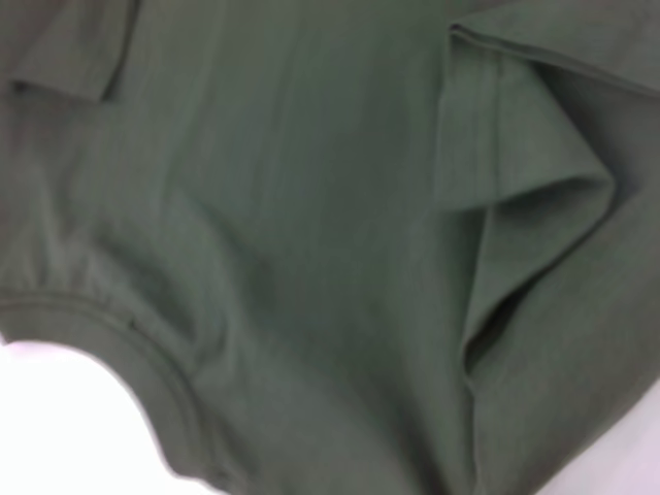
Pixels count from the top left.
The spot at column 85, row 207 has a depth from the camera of 34.1 cm.
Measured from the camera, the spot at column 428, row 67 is 26.4 cm away.
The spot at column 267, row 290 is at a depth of 27.9 cm.
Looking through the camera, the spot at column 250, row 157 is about 29.8 cm away.
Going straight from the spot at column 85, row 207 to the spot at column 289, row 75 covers 13.6 cm.
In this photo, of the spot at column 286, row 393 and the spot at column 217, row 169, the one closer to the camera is the spot at column 286, row 393.
